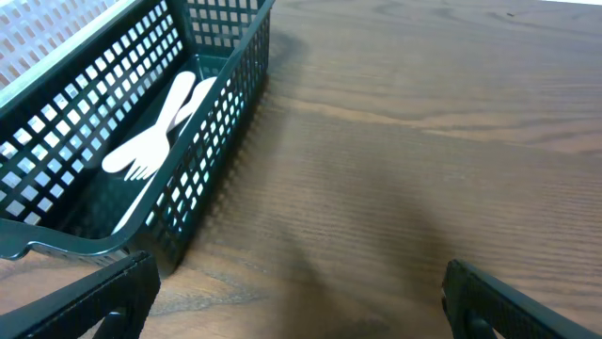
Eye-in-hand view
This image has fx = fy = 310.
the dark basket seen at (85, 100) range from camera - 24.2 centimeters
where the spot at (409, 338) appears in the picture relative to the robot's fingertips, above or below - below
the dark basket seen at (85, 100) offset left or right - 17.1 centimeters to the left
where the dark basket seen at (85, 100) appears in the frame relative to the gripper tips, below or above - above
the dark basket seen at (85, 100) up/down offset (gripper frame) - 2.0 centimeters up
